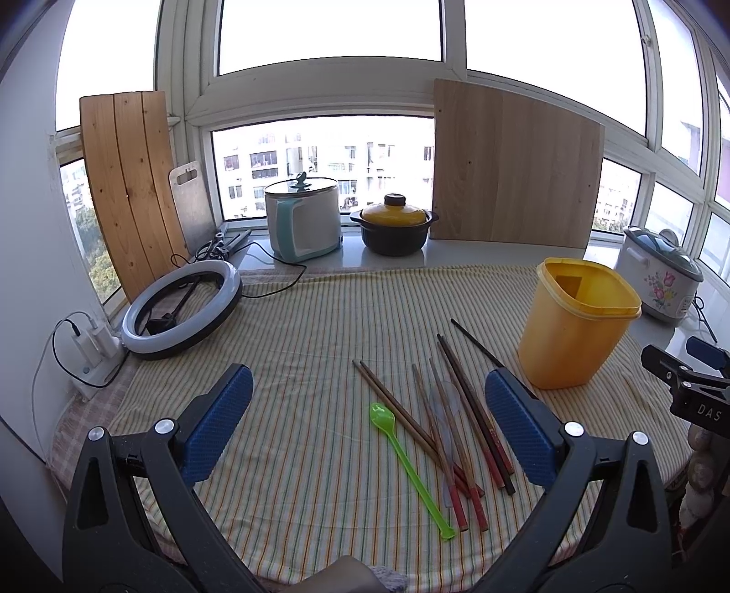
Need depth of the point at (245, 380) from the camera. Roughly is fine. 10cm
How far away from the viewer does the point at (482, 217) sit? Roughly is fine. 68cm
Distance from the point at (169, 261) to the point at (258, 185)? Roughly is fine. 34cm
